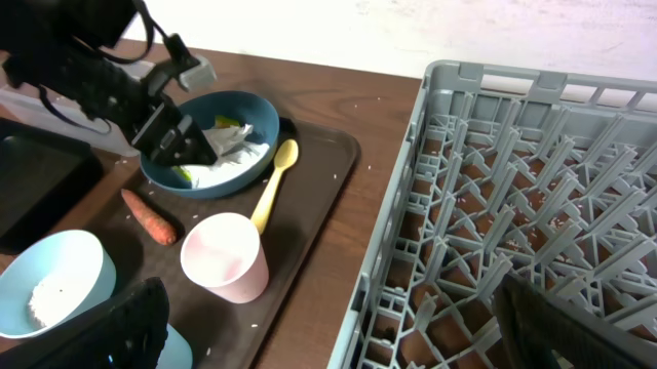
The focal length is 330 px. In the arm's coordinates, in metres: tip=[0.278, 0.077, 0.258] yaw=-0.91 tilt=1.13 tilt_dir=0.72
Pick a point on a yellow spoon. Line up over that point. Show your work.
Yellow spoon: at (285, 157)
Going straight down, the gripper lands: below the image
Gap right in the image ≈ -0.091 m
Gap up in the image ≈ 0.305 m
Image right, in the arm's axes = (cos(yaw), sin(yaw)) = (cos(-0.91), sin(-0.91)) = (0.614, -0.790)
Image up, in the arm's axes = (-sin(yaw), cos(yaw)) = (0.790, 0.614)
Move = gap right × image right + gap up × image up = -0.091 × (0.614, -0.790) + 0.305 × (0.790, 0.614) = (0.185, 0.259) m
Goal = tip + move = (0.278, 0.077) + (0.185, 0.259) = (0.463, 0.336) m
Distance to move = √(0.185² + 0.259²) = 0.318 m
Lined up before moving (within 0.02 m)? 0.318 ≥ 0.02, so no
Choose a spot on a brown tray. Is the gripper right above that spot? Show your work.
Brown tray: at (213, 322)
Going straight down, the gripper lands: below the image
Gap right in the image ≈ -0.154 m
Gap up in the image ≈ 0.078 m
Image right, in the arm's axes = (cos(yaw), sin(yaw)) = (cos(-0.91), sin(-0.91)) = (0.614, -0.790)
Image up, in the arm's axes = (-sin(yaw), cos(yaw)) = (0.790, 0.614)
Move = gap right × image right + gap up × image up = -0.154 × (0.614, -0.790) + 0.078 × (0.790, 0.614) = (-0.033, 0.170) m
Goal = tip + move = (0.278, 0.077) + (-0.033, 0.170) = (0.245, 0.247) m
Distance to move = √((-0.033)² + 0.170²) = 0.173 m
Lined up (within 0.02 m)? 0.173 ≥ 0.02, so no
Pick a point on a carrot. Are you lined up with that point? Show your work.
Carrot: at (154, 223)
Going straight down, the gripper lands: below the image
Gap right in the image ≈ -0.245 m
Gap up in the image ≈ 0.190 m
Image right, in the arm's axes = (cos(yaw), sin(yaw)) = (cos(-0.91), sin(-0.91)) = (0.614, -0.790)
Image up, in the arm's axes = (-sin(yaw), cos(yaw)) = (0.790, 0.614)
Move = gap right × image right + gap up × image up = -0.245 × (0.614, -0.790) + 0.190 × (0.790, 0.614) = (0.000, 0.310) m
Goal = tip + move = (0.278, 0.077) + (0.000, 0.310) = (0.278, 0.387) m
Distance to move = √(0.000² + 0.310²) = 0.310 m
Lined up (within 0.02 m)? 0.310 ≥ 0.02, so no
